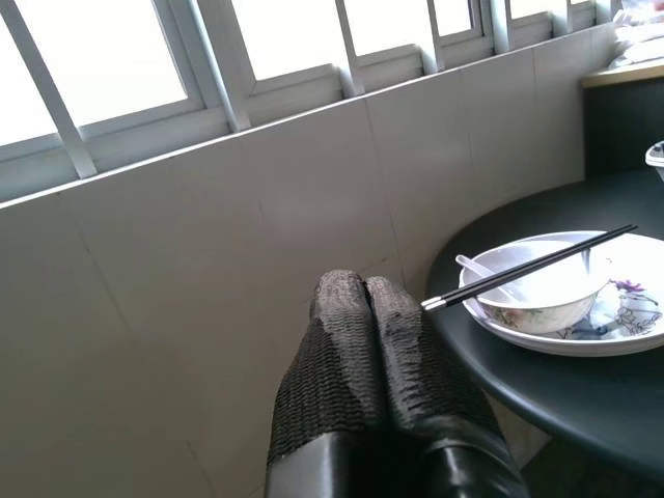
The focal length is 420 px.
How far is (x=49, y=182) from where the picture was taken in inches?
17.82

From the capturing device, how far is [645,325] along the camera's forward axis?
364mm

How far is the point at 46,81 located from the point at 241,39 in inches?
9.12

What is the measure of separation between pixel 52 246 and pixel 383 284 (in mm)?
415

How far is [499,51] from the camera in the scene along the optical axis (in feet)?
2.631

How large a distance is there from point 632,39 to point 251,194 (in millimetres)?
835

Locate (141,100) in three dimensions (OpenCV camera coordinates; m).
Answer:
(-0.230, -0.176, 0.504)

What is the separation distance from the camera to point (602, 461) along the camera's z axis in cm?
29.0

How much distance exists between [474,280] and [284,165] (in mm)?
255

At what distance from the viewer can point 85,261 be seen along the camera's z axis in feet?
1.362

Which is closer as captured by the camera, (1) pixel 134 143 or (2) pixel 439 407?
(2) pixel 439 407

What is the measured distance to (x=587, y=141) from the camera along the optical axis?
866 millimetres

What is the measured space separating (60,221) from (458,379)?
43.5 centimetres

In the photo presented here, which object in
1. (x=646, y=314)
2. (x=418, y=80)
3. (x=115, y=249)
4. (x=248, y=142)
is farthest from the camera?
(x=418, y=80)

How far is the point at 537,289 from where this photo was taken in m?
0.417

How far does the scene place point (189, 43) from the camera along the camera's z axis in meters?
0.504

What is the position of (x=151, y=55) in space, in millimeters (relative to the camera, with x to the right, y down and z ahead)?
(-216, -227, 500)

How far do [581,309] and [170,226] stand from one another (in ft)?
1.327

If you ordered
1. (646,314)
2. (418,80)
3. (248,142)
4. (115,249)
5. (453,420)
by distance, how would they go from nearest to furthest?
(453,420)
(646,314)
(115,249)
(248,142)
(418,80)

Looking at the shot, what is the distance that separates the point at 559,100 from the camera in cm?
81.0

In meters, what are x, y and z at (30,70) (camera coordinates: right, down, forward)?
(-0.291, -0.170, 0.404)

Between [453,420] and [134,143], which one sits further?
[134,143]

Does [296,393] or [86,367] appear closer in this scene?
[296,393]
